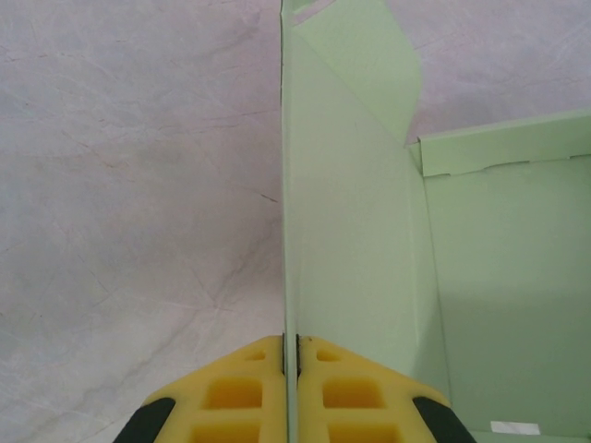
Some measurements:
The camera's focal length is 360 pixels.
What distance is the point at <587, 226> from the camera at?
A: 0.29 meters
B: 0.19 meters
B
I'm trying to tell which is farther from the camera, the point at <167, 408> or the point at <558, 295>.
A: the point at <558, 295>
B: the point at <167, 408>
A
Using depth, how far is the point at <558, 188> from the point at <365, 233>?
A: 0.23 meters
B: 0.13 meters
B
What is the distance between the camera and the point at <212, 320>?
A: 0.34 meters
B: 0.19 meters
B
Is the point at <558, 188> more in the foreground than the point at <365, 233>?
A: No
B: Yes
A
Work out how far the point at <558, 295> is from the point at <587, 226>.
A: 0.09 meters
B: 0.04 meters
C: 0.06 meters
B
